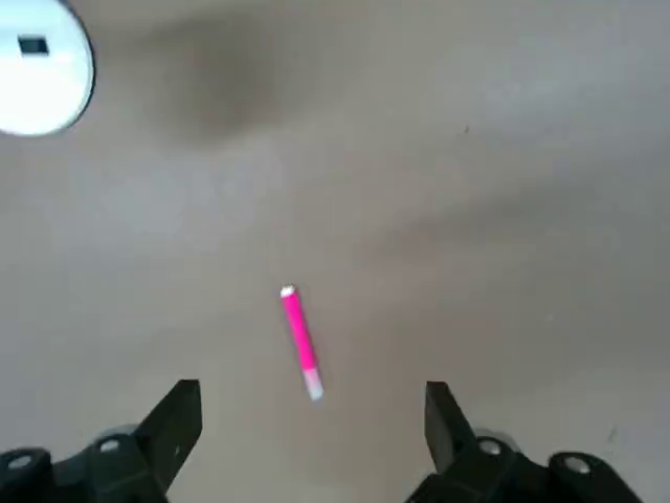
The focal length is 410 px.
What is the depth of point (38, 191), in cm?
42.8
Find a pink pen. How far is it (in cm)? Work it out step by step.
Position in the image: (302, 341)
Edges: (287, 286), (318, 400)
Apparent size = √((318 − 287)² + (400 − 286)²) = 118 px
Real size ≈ 13.7 cm
Depth = focal length × real size ÷ apparent size = 410 × 13.7 ÷ 118 = 47.6 cm
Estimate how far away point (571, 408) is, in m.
0.471
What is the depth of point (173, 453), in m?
0.119
